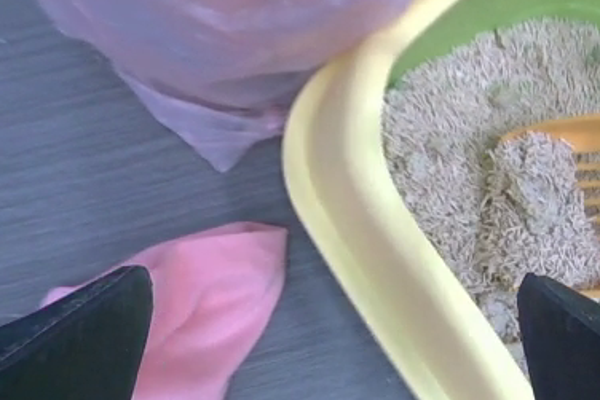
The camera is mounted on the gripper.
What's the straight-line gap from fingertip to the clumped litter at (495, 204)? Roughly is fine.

264 mm

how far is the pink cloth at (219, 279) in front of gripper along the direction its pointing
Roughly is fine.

124 mm

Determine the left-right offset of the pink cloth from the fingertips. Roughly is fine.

left: 72 mm

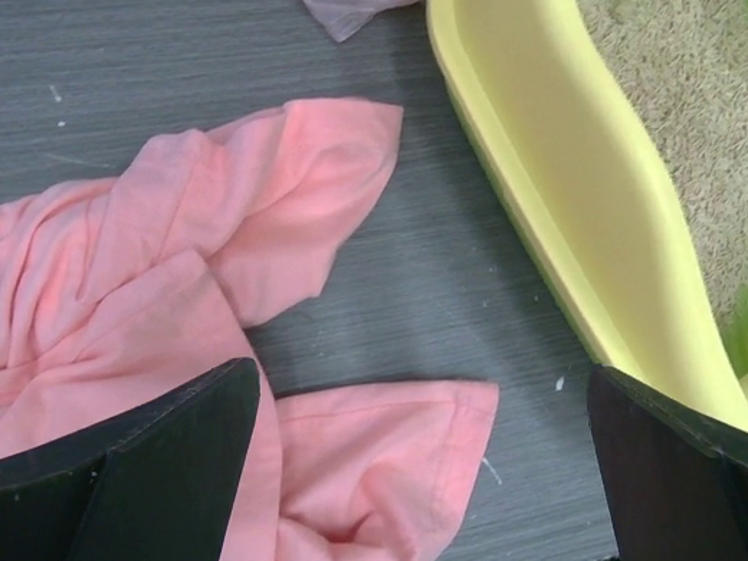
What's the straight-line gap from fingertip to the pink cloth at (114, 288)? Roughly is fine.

193 mm

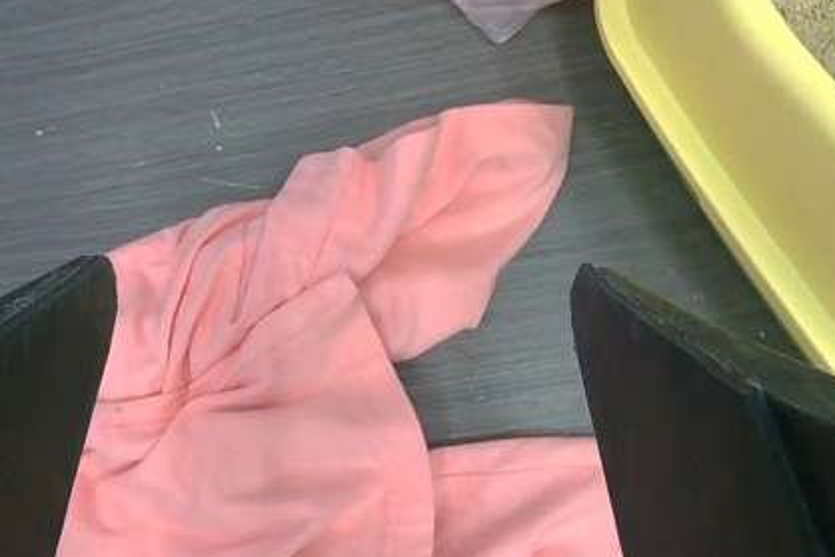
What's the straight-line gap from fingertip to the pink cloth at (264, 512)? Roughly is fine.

233 mm

